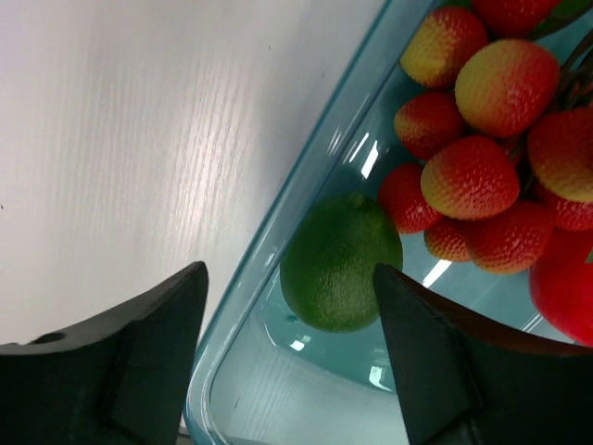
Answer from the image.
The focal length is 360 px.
(1) What's the straight distance from the surface at (428, 18) over to the food seen at (470, 176), in centimetres? A rough figure will do.
Solution: 8
(2) Checking: how far is the surface at (287, 44) from the tray seen at (366, 158), in centimetres? A rough figure will do.
Solution: 8
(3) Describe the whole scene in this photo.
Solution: Two dark gripper fingers reach in from the bottom edge over a teal container holding a green, lime-like fruit. A cluster of red and yellow bumpy fruits and a smooth red item lie at the right. The container rests on a pale surface.
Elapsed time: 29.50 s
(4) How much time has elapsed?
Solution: The elapsed time is 29.50 s.
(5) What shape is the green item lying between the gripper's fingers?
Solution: Roundish, like a lime
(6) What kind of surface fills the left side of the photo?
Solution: A pale, smooth, flat surface
